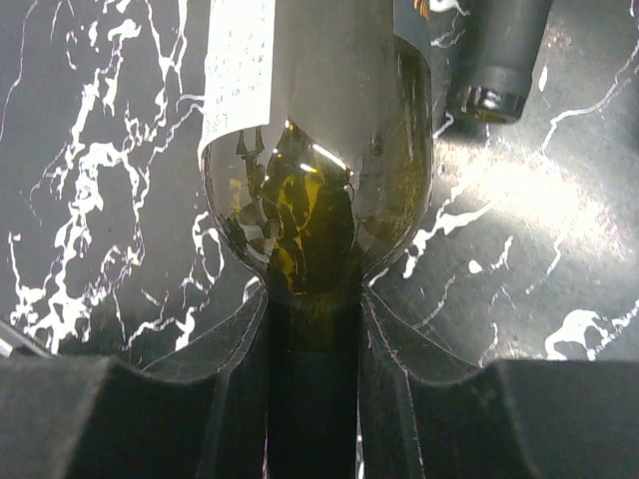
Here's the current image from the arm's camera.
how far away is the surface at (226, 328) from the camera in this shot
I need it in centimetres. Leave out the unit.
10.0

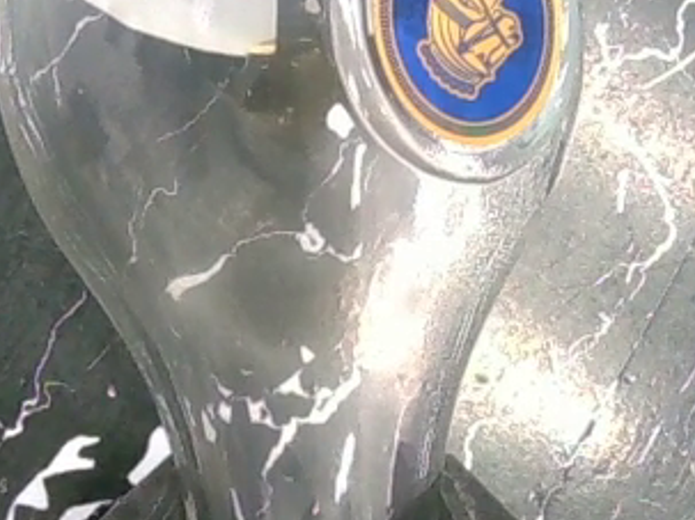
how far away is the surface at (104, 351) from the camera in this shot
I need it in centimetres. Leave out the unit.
20.3

